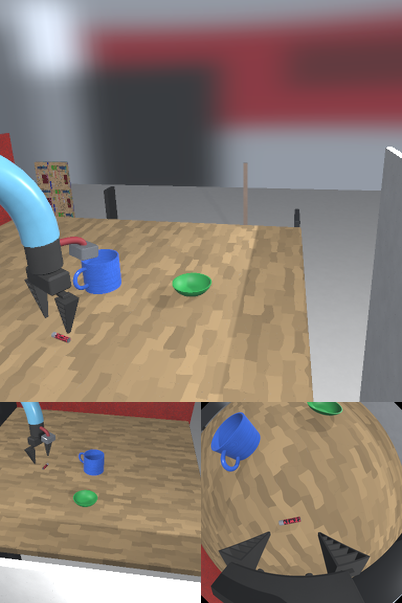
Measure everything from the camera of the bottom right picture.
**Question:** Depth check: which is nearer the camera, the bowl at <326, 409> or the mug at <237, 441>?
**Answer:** The mug is in front.

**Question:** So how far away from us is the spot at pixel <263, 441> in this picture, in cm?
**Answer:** 14.6 cm.

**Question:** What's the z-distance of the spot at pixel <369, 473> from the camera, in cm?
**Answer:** I'd estimate 15.6 cm.

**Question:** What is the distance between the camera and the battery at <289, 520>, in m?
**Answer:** Looks like 0.160 m.

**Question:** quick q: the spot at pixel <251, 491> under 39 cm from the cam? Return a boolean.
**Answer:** True

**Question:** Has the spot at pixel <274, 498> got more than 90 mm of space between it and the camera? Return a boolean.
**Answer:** True

